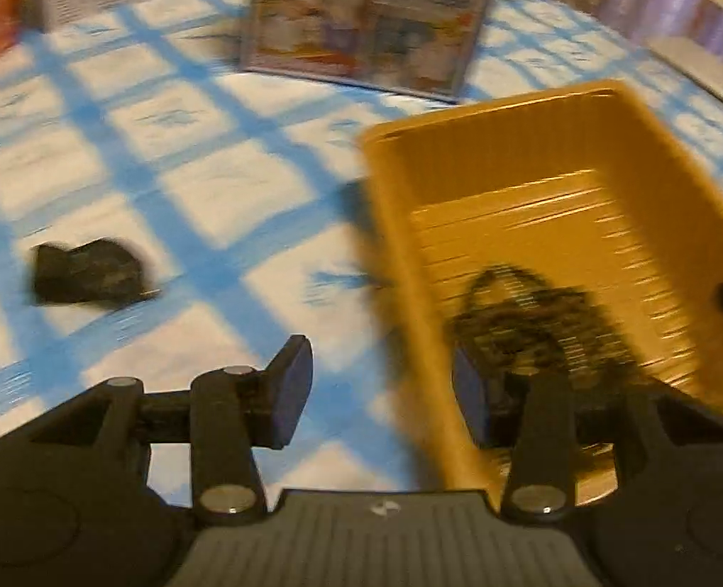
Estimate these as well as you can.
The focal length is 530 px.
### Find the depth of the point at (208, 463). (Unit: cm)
7.3cm

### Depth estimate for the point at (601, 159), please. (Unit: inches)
15.2in

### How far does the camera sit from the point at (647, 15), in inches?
52.9in

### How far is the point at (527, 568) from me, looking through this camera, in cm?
5.2cm

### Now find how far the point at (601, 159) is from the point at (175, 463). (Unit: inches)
14.7in

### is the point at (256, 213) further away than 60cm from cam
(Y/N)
N

